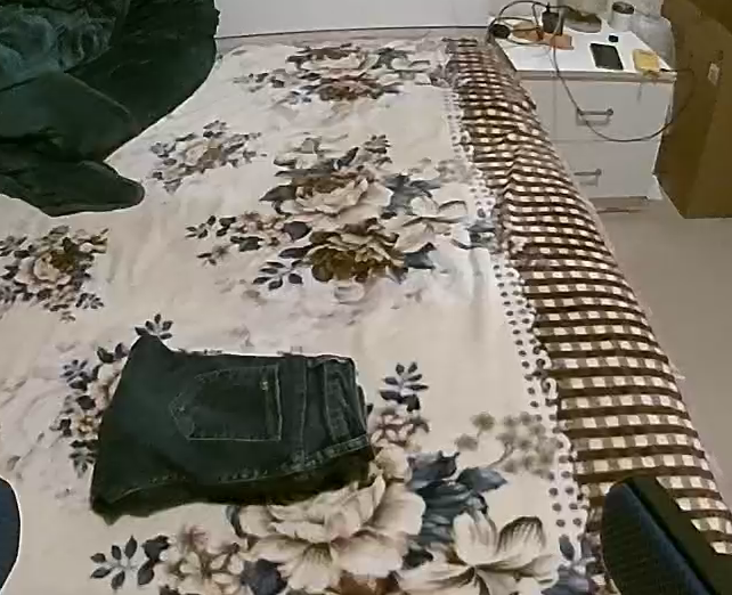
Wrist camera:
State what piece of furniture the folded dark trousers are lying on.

The folded trousers are lying on a bed.

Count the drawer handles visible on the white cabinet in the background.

There are two drawer handles visible.

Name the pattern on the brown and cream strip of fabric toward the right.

A checked pattern

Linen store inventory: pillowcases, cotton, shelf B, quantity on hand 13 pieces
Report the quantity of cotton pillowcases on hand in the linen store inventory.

There are 13 pieces of cotton pillowcases on hand.

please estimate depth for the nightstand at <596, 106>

Depth: 167.3 cm.

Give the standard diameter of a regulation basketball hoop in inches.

18 inches

